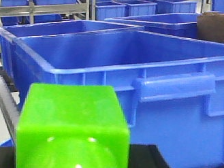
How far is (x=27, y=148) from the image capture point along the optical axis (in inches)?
3.38

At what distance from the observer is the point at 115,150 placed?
0.296 ft

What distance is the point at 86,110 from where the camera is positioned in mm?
99

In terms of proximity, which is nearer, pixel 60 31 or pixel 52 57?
pixel 52 57

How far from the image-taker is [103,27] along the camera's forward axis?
3.496ft

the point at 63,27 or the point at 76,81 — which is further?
the point at 63,27

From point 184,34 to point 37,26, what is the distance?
1.487ft

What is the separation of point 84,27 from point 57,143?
1094 millimetres

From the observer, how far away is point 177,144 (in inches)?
18.43

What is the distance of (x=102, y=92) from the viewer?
0.375ft

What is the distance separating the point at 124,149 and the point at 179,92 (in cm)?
34.0

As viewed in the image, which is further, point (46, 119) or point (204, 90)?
point (204, 90)

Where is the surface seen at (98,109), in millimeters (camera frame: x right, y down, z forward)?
(-4, 8, 101)

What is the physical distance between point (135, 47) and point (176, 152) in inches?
16.07

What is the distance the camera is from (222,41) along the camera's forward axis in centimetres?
85.8

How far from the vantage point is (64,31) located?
43.60 inches

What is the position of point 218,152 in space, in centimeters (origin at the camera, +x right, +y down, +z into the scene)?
(14.6, 9.5, 50.0)
